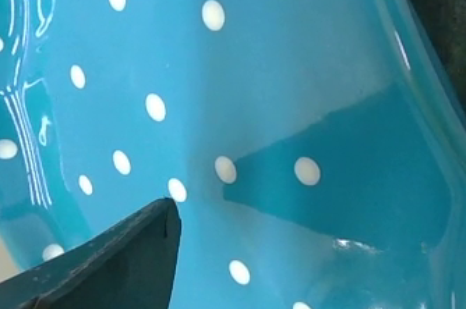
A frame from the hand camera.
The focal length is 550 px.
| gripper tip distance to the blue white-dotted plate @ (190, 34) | 6.1 cm |
